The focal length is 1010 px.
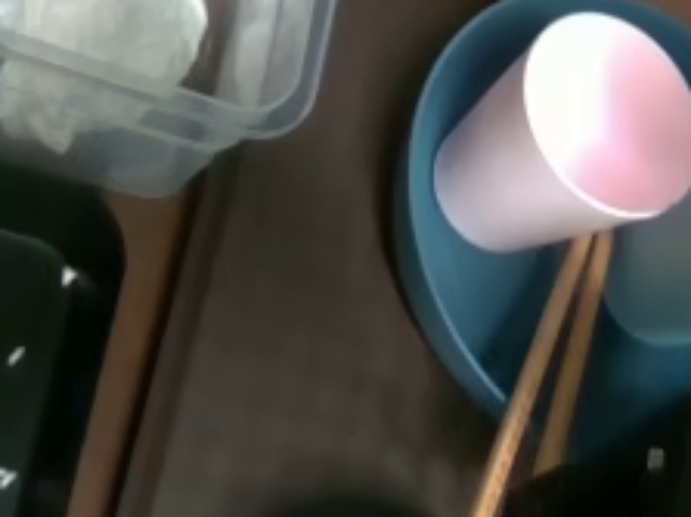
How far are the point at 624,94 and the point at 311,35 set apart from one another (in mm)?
131

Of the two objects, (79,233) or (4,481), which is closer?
(4,481)

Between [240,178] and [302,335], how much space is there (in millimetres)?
66

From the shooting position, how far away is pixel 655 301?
0.416m

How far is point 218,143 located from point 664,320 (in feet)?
0.691

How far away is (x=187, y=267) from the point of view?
1.216 ft

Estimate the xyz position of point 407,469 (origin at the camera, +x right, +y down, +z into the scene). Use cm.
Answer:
(2.3, 8.1, 38.9)

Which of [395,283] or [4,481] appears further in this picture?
[395,283]

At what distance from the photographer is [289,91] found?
0.973 feet

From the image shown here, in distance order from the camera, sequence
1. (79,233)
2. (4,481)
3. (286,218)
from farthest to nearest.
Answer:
(286,218)
(79,233)
(4,481)

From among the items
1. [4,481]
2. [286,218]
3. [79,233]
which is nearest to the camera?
[4,481]

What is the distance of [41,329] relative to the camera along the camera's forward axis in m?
0.341

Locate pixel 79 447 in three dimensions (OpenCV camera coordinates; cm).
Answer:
(-8.9, 6.3, 32.8)

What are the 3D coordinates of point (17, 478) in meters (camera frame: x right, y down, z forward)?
(-0.109, 0.073, 0.324)

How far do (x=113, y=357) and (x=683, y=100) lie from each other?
0.226 meters

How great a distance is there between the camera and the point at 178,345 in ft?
1.185

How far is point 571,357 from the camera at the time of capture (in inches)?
15.29

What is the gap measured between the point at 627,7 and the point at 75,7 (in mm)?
236

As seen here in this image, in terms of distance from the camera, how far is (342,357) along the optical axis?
38.9cm

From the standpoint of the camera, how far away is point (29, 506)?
0.323 metres

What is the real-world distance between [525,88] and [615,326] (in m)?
0.139

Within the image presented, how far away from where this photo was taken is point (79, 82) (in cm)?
28.2
